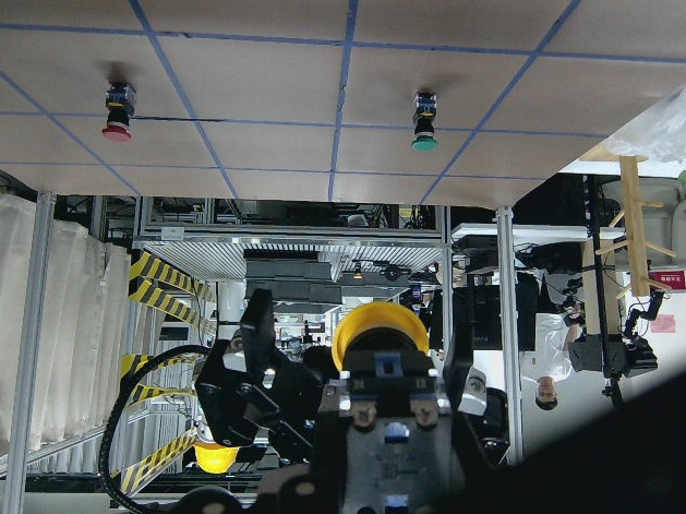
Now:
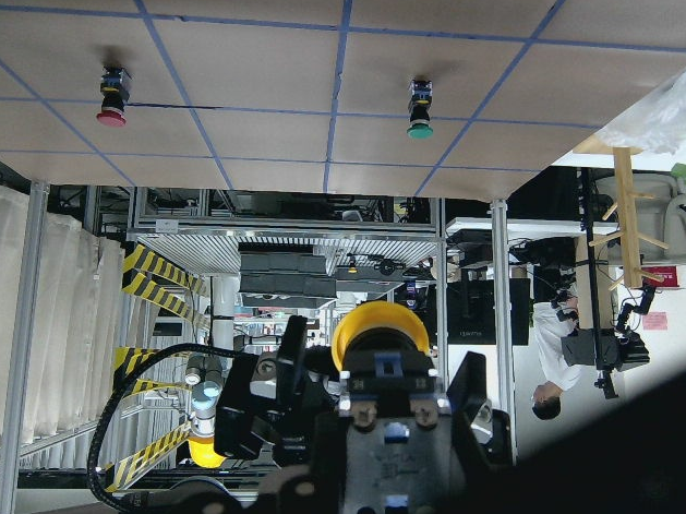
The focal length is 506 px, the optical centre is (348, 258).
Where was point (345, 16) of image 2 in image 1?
[348, 32]
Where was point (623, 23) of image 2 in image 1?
[629, 36]
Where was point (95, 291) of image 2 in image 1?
[102, 297]
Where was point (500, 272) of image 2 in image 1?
[505, 277]
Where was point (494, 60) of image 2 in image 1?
[499, 73]
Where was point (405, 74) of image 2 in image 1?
[409, 87]
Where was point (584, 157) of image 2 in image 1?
[590, 165]
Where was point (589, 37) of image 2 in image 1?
[595, 50]
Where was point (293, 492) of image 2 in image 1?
on the gripper
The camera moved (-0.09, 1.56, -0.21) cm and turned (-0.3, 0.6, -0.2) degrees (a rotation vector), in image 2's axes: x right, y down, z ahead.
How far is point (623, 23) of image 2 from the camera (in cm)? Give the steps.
Same point in image 1: (629, 36)
Lens distortion: small
Corrected for the turn = (629, 36) rotated by (0.3, -0.6, 0.2) degrees = (624, 35)
Shift in y = 35 − 23 = 12 px
Pixels from centre = 35 − 258 = -223 px
Depth = (focal length × move down − pixels from centre × move ahead) / shift = (506 × 1.56 − (-223) × (-0.21)) / 12 = (789.36 − 46.83) / 12 = 742.53 / 12 = 61.9 cm
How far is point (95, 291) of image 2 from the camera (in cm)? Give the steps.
Same point in image 1: (102, 297)
Lens distortion: small
Corrected for the turn = (102, 297) rotated by (0.3, -0.6, 0.2) degrees = (95, 294)
Shift in y = 294 − 291 = 3 px, too small to triangulate
Estimated depth ≈ 312.1 cm
